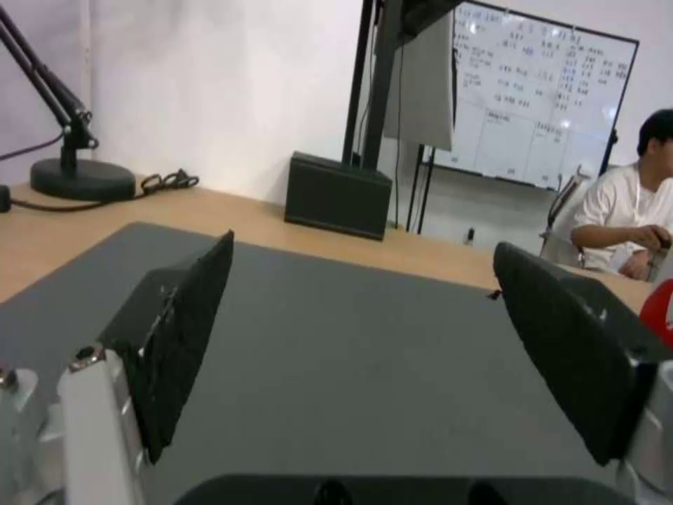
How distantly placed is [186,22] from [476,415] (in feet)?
2.486

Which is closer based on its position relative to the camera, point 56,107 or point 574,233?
point 56,107

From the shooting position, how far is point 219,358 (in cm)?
29.6

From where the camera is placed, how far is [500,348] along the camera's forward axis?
413 mm

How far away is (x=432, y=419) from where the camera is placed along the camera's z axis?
28.6 cm

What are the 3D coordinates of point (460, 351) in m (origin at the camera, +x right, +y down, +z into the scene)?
(0.143, 0.085, 0.388)

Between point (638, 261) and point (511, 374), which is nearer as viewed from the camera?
point (511, 374)

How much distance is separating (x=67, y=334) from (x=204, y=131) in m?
0.542

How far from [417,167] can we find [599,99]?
157.7cm

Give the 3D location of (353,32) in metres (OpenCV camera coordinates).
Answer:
(0.040, -0.359, 0.734)

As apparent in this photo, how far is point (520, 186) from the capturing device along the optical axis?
3.037 meters

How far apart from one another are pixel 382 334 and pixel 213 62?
0.596 meters

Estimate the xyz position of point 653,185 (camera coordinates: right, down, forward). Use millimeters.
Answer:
(1705, -269, 1798)

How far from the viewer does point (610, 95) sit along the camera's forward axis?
2.720 m

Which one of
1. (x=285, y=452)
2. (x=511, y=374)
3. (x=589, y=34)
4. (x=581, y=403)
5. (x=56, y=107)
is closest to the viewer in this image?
(x=581, y=403)

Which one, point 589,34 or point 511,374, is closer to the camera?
point 511,374

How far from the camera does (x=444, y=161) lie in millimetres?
2759

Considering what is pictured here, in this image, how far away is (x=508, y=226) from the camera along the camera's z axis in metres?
3.129

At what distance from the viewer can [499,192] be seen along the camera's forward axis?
3.044 m

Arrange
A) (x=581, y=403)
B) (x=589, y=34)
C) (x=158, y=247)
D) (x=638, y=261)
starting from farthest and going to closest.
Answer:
(x=589, y=34), (x=638, y=261), (x=158, y=247), (x=581, y=403)

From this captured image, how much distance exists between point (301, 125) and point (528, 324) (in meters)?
0.708

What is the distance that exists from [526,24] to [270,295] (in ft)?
9.711

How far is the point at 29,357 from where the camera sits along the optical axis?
25.0 cm
